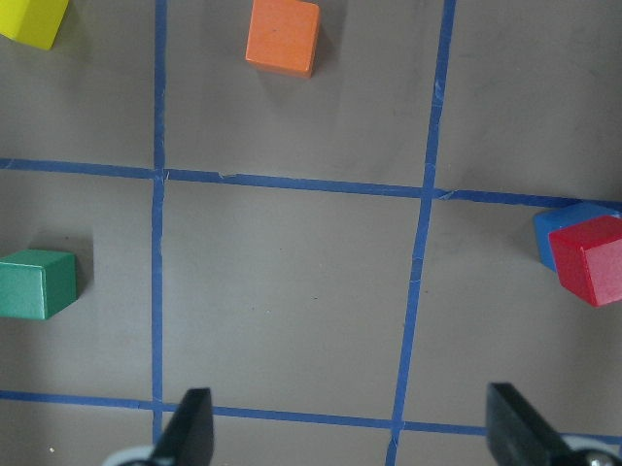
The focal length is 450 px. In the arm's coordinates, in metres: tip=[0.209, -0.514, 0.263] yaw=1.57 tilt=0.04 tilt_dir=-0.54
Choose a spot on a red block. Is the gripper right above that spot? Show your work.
Red block: at (588, 247)
Where the gripper would land: (332, 252)
Error right in the picture ~ 0.183 m
Error up in the picture ~ 0.019 m
Picture right, in the arm's axes = (cos(yaw), sin(yaw)) = (cos(1.57), sin(1.57)) = (0.001, 1.000)
Picture up, in the arm's axes = (-sin(yaw), cos(yaw)) = (-1.000, 0.001)
Move = error right * picture right + error up * picture up = 0.183 * (0.001, 1.000) + 0.019 * (-1.000, 0.001) = (-0.019, 0.183) m
Target = tip + move = (0.209, -0.514) + (-0.019, 0.183) = (0.190, -0.331) m
Length of the move = sqrt((-0.019)**2 + 0.183**2) = 0.184 m
Lined up (within 0.02 m)? 0.184 >= 0.02, so no
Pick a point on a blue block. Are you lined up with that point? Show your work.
Blue block: at (551, 220)
Where the gripper would land: (332, 252)
Error right in the picture ~ 0.188 m
Error up in the picture ~ 0.030 m
Picture right, in the arm's axes = (cos(yaw), sin(yaw)) = (cos(1.57), sin(1.57)) = (0.001, 1.000)
Picture up, in the arm's axes = (-sin(yaw), cos(yaw)) = (-1.000, 0.001)
Move = error right * picture right + error up * picture up = 0.188 * (0.001, 1.000) + 0.030 * (-1.000, 0.001) = (-0.030, 0.188) m
Target = tip + move = (0.209, -0.514) + (-0.030, 0.188) = (0.179, -0.326) m
Length of the move = sqrt((-0.030)**2 + 0.188**2) = 0.190 m
Lined up (within 0.02 m)? 0.190 >= 0.02, so no
